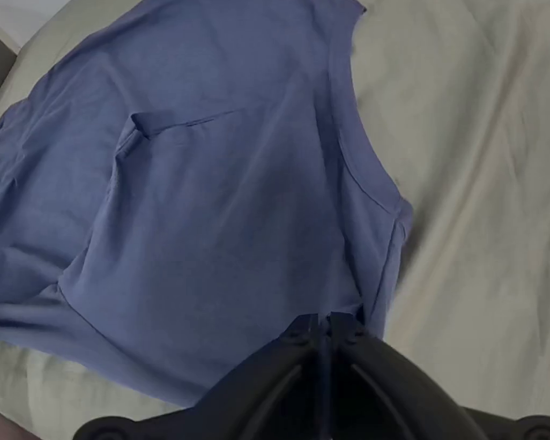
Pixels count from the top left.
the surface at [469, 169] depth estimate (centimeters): 14.8
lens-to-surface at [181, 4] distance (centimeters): 30.5
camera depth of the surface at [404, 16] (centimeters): 20.0
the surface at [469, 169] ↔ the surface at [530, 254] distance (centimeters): 6.1
